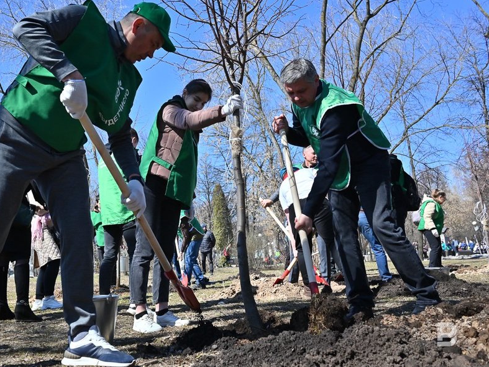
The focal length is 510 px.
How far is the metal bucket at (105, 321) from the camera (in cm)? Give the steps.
Endpoints: (111, 293), (111, 343)
True size: about 31.5 cm
Size in pixels = 343 - 293 = 50 px
Depth = focal length * true size / size in pixels = 510 * 31.5 / 50 = 321.3 cm
